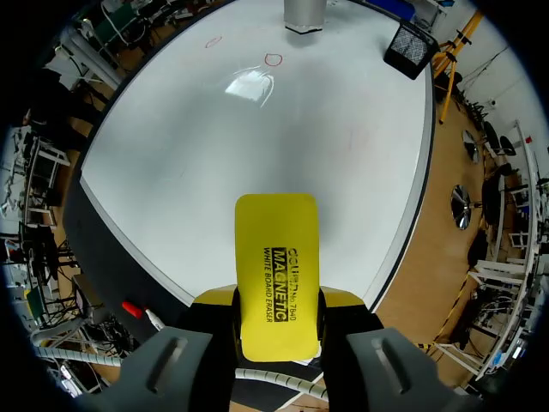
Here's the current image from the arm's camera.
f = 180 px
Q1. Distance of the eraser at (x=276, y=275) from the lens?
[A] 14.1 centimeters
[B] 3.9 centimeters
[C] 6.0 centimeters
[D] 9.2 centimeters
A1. D

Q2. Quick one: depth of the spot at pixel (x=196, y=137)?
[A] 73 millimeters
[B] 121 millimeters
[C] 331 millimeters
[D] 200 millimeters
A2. D

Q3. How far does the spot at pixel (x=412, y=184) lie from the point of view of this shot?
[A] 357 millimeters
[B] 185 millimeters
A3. B

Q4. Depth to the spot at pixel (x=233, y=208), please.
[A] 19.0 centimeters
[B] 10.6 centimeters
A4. A

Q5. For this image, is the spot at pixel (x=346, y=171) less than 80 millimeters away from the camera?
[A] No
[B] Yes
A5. A

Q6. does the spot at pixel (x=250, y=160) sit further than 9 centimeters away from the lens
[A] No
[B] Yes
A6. B

